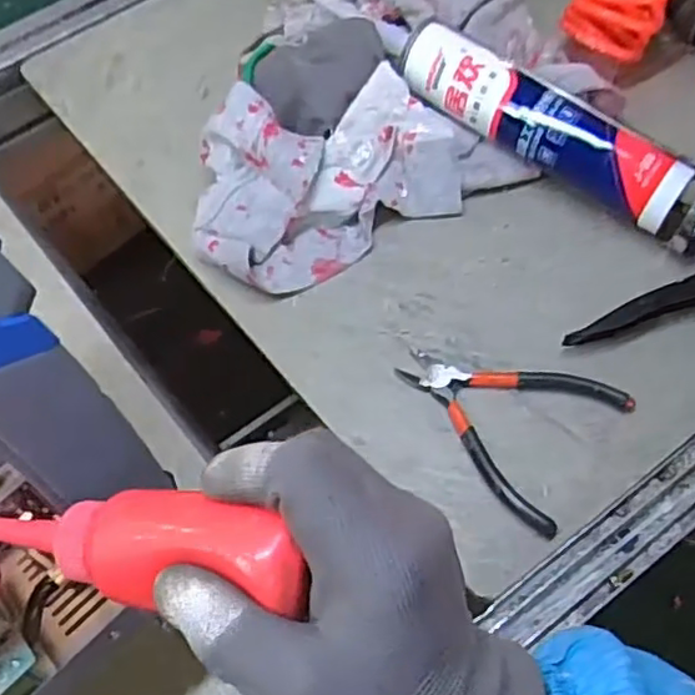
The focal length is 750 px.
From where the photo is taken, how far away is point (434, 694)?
22.5 cm

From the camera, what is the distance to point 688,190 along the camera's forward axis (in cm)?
53.7

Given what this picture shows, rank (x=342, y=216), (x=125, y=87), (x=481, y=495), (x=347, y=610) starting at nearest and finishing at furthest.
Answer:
(x=347, y=610) → (x=481, y=495) → (x=342, y=216) → (x=125, y=87)

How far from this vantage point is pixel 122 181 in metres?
0.64

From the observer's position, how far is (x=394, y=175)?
59.5cm

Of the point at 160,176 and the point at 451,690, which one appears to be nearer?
the point at 451,690

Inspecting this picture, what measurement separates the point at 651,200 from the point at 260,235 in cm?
27.9

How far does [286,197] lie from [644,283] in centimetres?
26.1

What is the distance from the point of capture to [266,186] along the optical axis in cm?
56.8

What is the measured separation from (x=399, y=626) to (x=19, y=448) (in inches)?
6.78

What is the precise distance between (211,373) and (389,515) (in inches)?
48.37

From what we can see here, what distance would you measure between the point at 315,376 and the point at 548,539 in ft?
0.63

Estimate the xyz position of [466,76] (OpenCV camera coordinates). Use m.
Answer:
(0.088, -0.191, 0.586)

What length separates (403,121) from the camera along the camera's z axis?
23.31 inches

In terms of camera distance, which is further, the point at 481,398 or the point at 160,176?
the point at 160,176

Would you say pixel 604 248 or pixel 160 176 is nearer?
pixel 604 248

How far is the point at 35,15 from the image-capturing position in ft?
2.45

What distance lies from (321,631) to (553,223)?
1.452 ft

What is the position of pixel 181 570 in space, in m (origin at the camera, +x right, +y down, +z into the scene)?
(-0.053, 0.073, 0.236)

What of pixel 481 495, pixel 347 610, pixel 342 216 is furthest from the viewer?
pixel 342 216

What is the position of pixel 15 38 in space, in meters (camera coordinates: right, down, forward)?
(-0.286, -0.260, 0.732)

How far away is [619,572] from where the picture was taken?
0.44 meters

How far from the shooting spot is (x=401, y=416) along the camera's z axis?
1.627 ft
